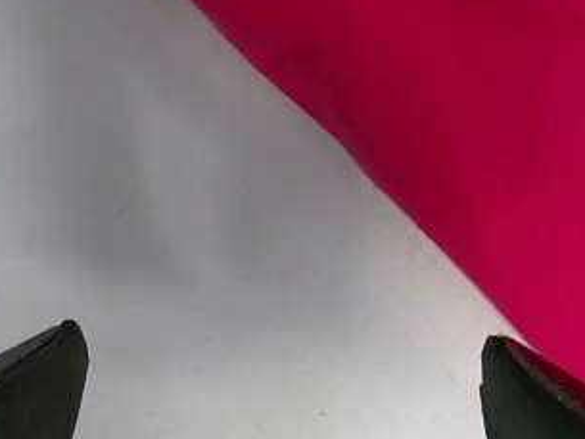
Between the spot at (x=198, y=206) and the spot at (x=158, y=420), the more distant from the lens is the spot at (x=158, y=420).
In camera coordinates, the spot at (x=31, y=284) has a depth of 19.9 cm.
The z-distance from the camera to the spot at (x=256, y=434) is 24.8 cm.
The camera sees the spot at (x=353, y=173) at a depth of 20.6 cm.
